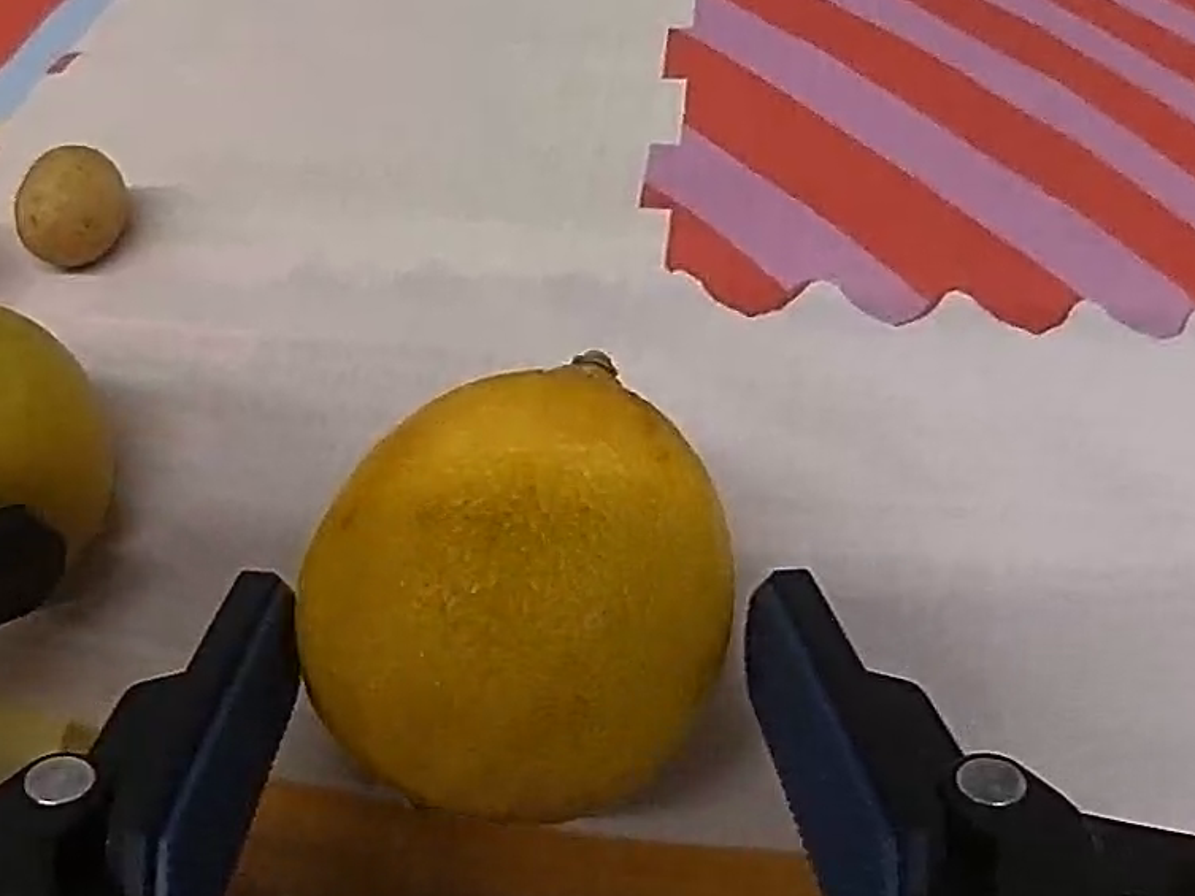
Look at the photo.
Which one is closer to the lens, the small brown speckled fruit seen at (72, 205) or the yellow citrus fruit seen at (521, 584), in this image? the yellow citrus fruit
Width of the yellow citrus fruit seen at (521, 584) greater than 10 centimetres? nope
